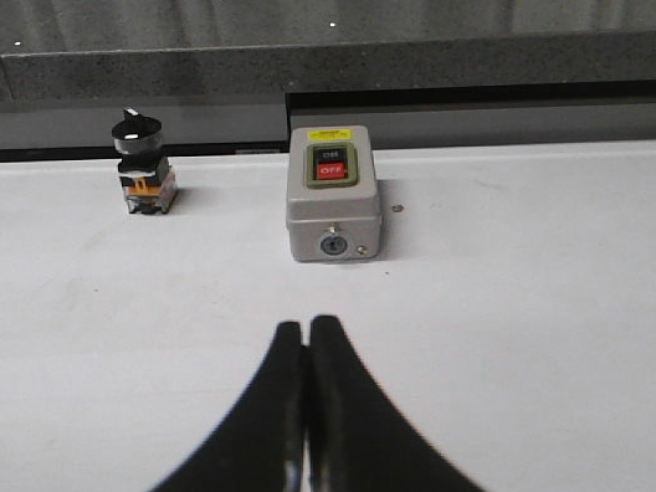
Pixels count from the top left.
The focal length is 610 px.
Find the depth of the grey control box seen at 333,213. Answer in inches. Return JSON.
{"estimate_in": 14.6}
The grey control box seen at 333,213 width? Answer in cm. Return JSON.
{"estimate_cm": 5.5}
